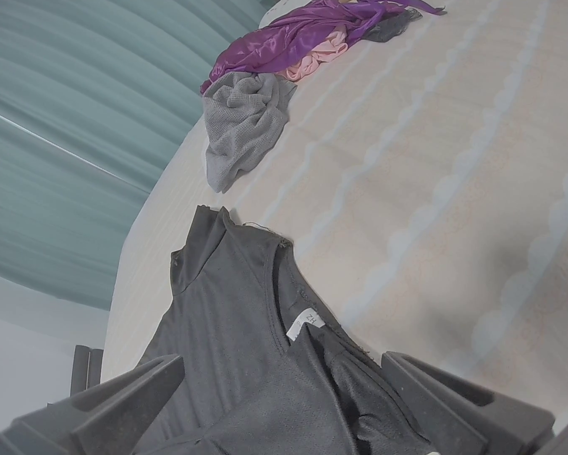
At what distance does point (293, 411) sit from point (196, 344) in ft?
0.590

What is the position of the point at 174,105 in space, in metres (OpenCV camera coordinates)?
(-0.703, -0.815, 1.241)

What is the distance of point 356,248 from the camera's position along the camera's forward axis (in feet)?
0.556

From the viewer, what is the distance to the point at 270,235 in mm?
229

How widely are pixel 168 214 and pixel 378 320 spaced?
627mm

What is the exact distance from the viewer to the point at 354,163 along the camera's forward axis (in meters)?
0.207

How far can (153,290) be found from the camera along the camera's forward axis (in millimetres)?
452

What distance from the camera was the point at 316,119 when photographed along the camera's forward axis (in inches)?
11.33

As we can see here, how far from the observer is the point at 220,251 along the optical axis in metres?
0.299

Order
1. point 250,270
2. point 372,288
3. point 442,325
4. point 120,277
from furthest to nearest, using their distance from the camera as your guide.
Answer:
1. point 120,277
2. point 250,270
3. point 372,288
4. point 442,325

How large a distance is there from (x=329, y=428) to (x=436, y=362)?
0.260 feet

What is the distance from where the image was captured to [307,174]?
0.247 meters

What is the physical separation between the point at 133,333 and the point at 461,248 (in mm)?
664

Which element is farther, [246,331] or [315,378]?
[246,331]

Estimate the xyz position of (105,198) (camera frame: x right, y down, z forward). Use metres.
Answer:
(-1.379, -0.253, 1.382)

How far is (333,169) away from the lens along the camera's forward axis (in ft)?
0.725

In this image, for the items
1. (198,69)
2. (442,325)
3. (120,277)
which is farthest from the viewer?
(198,69)

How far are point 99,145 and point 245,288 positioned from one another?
163.9cm

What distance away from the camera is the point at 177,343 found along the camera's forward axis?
281 mm

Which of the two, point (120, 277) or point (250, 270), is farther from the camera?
point (120, 277)

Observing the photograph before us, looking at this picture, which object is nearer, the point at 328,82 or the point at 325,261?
the point at 325,261

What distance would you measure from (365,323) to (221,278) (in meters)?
0.192

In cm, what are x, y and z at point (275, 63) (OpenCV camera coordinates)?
(-1.4, -31.2, 36.3)
